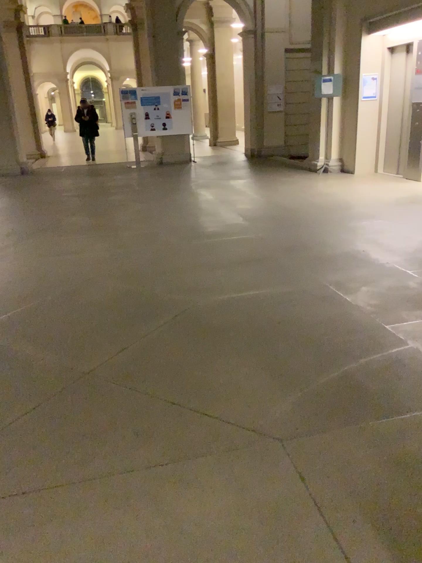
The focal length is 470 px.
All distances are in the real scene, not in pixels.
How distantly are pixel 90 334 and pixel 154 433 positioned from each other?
1.14 metres

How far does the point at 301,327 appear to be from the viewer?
2967 mm

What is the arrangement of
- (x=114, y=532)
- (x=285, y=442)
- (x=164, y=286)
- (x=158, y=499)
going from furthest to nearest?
(x=164, y=286), (x=285, y=442), (x=158, y=499), (x=114, y=532)

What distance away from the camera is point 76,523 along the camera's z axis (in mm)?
1630

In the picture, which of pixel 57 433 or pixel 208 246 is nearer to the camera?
pixel 57 433

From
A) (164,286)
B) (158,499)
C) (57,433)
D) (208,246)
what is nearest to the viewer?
(158,499)

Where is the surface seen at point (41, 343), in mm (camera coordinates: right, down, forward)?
(-1064, 428, 2945)

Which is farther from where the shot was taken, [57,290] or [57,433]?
[57,290]

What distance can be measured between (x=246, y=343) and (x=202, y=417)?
75 cm

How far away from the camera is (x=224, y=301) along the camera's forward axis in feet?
11.3

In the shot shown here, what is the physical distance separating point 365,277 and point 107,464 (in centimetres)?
259

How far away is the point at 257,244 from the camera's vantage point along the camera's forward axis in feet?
15.7

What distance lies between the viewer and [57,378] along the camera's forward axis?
2.55 metres

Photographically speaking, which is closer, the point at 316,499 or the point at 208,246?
the point at 316,499

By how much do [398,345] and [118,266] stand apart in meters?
2.58

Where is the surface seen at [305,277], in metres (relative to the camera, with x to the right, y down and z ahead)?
(0.78, 0.01, 3.83)

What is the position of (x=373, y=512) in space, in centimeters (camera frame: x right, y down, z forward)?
(57, 82, 161)

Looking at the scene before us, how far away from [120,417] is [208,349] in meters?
0.75

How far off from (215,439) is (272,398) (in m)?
0.40

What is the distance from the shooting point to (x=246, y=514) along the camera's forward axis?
5.33ft

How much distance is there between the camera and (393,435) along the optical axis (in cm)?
197

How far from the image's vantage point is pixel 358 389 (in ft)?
7.55

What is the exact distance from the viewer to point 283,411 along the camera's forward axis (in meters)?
2.17
